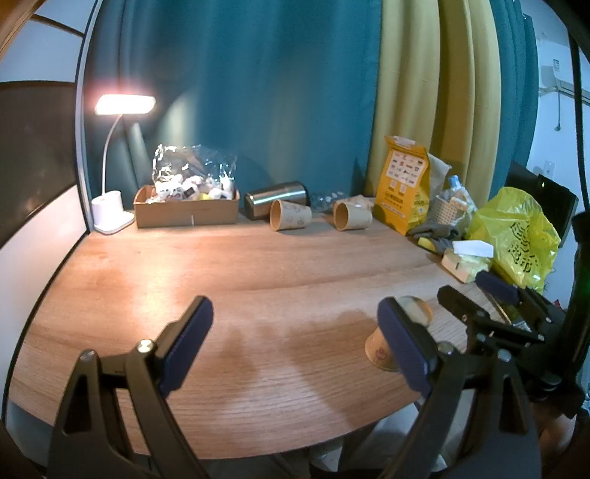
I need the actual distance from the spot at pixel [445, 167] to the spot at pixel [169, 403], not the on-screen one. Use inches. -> 31.7 in.
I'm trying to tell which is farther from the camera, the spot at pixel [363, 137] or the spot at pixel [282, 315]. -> The spot at pixel [363, 137].
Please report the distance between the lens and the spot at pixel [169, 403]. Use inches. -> 6.6 in.
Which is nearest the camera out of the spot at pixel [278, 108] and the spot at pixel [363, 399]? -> The spot at pixel [363, 399].
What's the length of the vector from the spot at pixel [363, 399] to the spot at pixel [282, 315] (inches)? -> 6.4 in.
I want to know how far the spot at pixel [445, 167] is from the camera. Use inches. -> 22.1 in.
